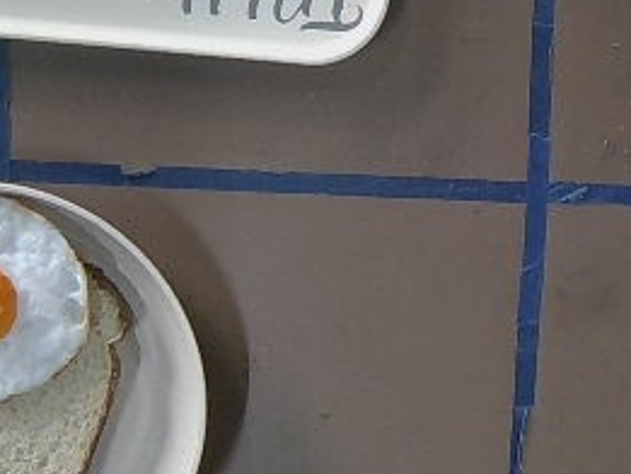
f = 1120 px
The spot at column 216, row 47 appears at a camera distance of 50.9cm.
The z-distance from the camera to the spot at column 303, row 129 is 51.5cm.
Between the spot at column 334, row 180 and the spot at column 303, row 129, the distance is 2.7cm.
